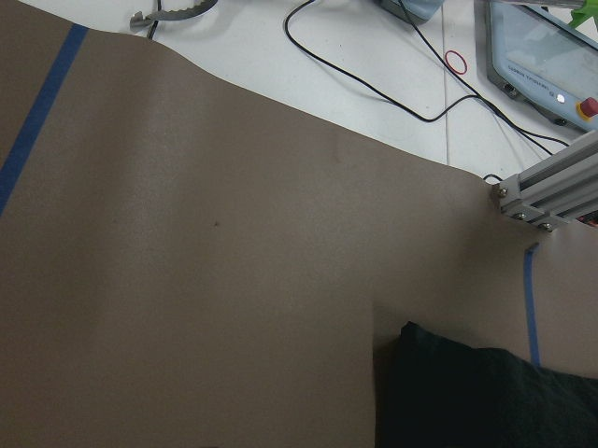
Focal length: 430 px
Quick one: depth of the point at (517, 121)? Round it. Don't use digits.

sixty-five centimetres

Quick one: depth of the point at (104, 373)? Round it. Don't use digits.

twenty-three centimetres

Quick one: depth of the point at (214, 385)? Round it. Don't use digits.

twenty-five centimetres

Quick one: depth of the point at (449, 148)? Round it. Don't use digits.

fifty-seven centimetres

